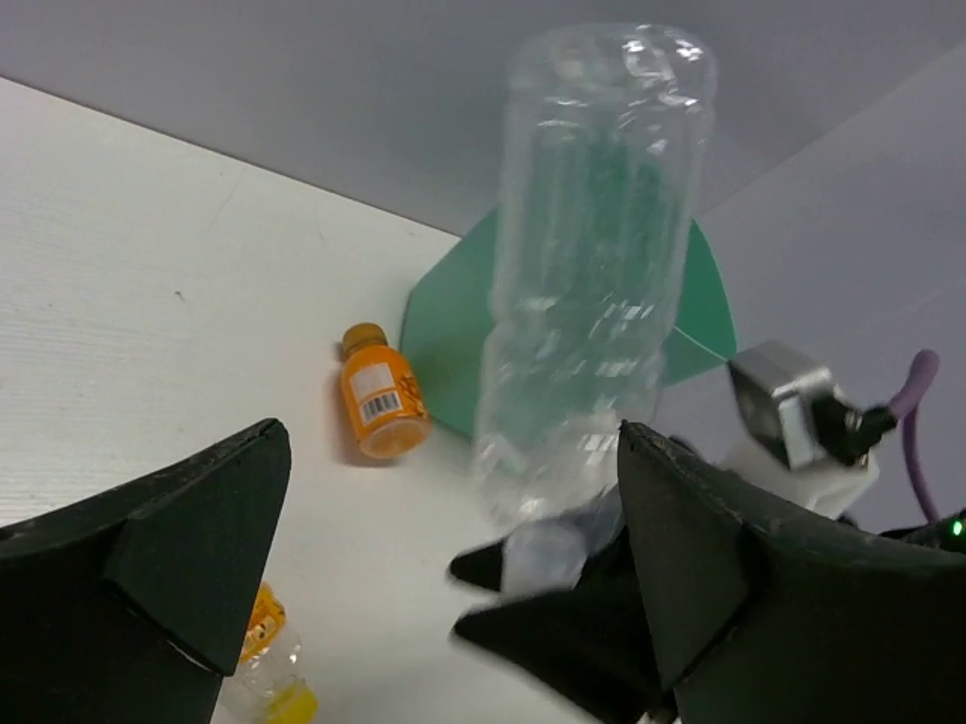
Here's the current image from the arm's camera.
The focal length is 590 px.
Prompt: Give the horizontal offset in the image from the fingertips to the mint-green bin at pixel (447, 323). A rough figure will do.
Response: Something like 2 centimeters left.

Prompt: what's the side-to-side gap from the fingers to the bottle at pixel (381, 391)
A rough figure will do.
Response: Maybe 7 centimeters left.

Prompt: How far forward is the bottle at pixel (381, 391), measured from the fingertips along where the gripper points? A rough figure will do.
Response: Roughly 21 centimeters ahead of the tips.

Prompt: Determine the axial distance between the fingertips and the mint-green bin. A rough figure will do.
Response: Looks like 30 centimeters.

